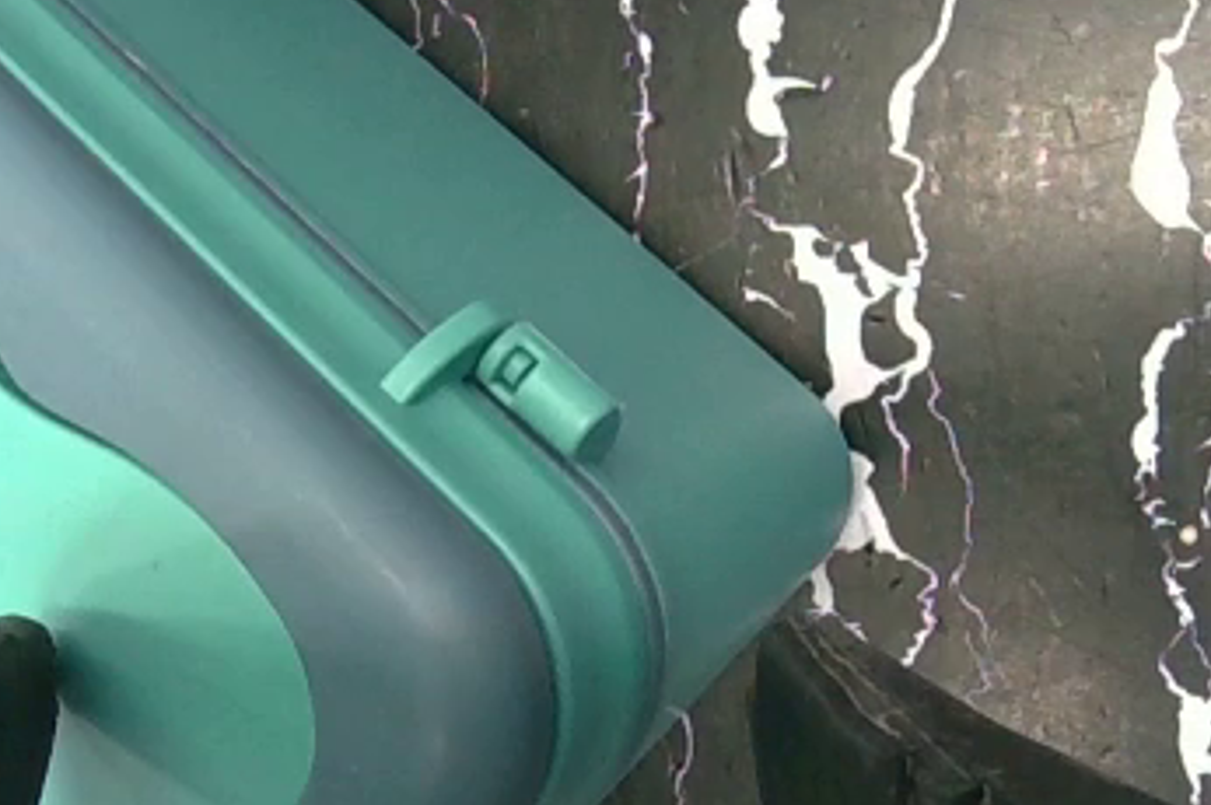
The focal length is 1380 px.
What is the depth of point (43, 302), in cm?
14.2
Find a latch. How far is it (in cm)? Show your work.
Location: (488, 351)
Edge pixels: (419, 344), (621, 412)
Apparent size = √((621 - 419)² + (412 - 344)²) = 213 px
Actual size ≈ 2.3 cm
Distance = focal length · actual size / apparent size = 1380 · 2.3 / 213 = 14.9 cm
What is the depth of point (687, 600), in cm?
15.5
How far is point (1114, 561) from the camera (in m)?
0.243
